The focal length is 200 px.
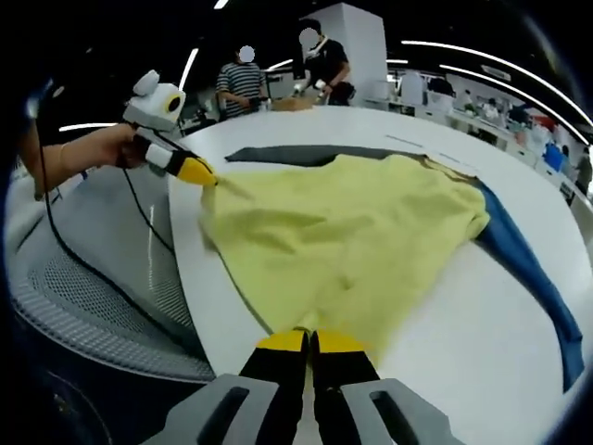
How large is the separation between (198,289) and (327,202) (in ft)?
0.564

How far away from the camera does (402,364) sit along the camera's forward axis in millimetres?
101

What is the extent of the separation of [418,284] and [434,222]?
0.090 meters

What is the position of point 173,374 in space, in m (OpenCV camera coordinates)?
(-0.094, 0.096, 0.090)

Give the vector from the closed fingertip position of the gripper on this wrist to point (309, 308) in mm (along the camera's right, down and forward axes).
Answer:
(-9, -6, 8)

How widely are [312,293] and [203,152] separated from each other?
670mm

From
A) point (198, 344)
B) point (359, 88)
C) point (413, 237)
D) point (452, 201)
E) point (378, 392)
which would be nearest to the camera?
point (378, 392)

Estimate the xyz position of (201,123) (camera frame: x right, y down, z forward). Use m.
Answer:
(-2.346, -2.578, 3.380)

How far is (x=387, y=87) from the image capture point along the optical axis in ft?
5.918

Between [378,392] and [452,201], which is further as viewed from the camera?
[452,201]

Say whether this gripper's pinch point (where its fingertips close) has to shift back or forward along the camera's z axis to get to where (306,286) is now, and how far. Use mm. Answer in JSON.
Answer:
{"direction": "forward", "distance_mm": 23}

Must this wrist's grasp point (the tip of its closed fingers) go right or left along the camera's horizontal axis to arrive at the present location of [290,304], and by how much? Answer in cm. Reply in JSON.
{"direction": "left", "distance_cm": 2.3}

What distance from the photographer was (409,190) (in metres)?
0.231

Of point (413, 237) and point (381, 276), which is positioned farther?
point (413, 237)

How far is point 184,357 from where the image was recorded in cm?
10.7

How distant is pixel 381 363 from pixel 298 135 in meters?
0.584

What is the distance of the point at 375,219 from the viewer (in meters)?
0.189

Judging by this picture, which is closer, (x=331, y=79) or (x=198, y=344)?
(x=198, y=344)

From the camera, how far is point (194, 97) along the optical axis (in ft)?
12.075

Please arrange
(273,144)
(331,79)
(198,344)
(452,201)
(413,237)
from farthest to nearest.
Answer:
(331,79) > (273,144) > (452,201) > (413,237) > (198,344)

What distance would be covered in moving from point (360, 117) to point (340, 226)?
0.827 m

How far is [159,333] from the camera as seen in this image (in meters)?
0.104

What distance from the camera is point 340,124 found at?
62.6cm

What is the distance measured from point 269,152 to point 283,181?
0.218 metres

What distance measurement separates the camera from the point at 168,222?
0.899 ft

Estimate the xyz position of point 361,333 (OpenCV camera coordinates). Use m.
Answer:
(0.036, 0.061, 0.114)

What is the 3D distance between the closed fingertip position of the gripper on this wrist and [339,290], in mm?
26
